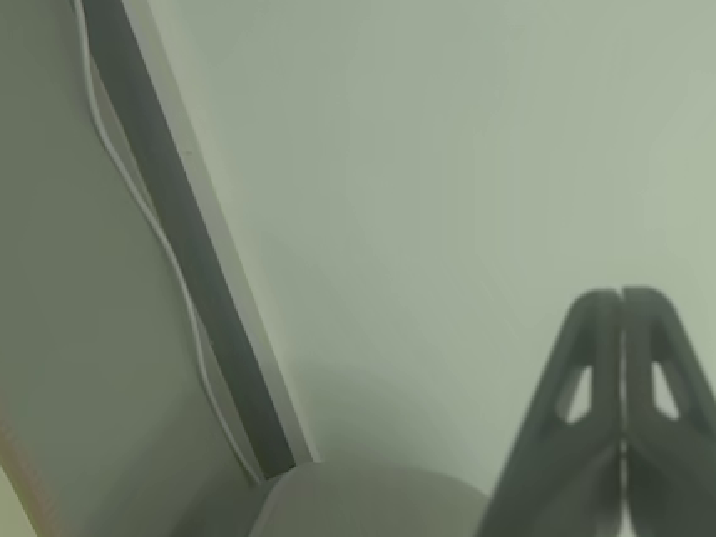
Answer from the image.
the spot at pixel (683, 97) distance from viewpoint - 26 in.
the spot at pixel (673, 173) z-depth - 27 in.
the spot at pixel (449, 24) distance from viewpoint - 28 in.
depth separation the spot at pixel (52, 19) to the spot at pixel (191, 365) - 6 in.
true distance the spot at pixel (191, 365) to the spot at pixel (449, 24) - 18 in.
